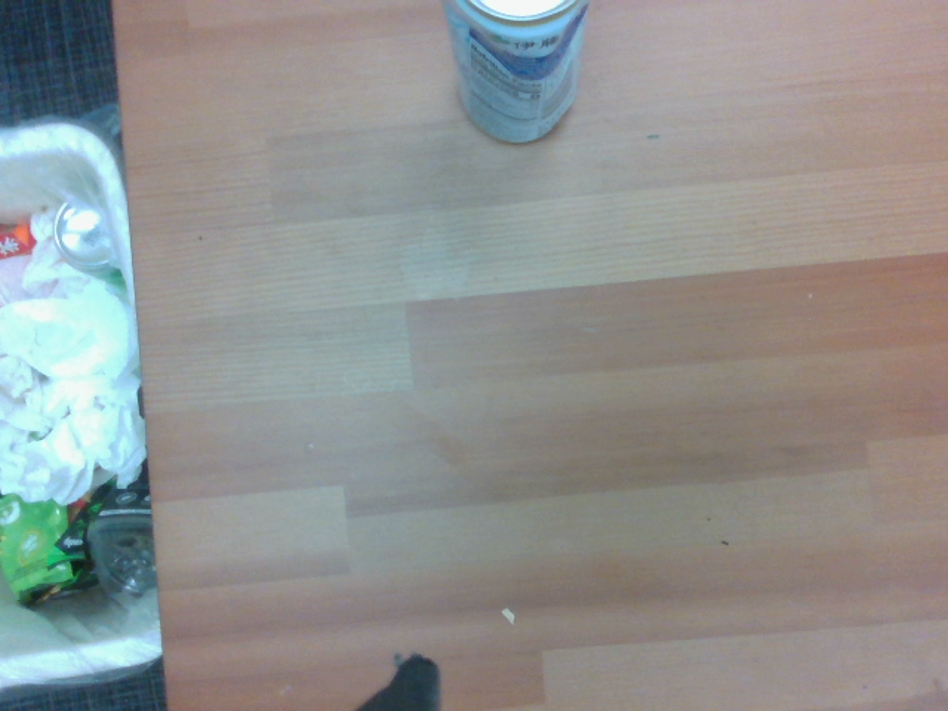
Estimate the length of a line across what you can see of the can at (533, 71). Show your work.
True size: about 5.1 cm
Endpoints: (458, 71), (578, 71)
Size in pixels = 578 - 458 = 120 px
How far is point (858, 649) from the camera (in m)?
0.433
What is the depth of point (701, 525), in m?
0.437
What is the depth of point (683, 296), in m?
0.444
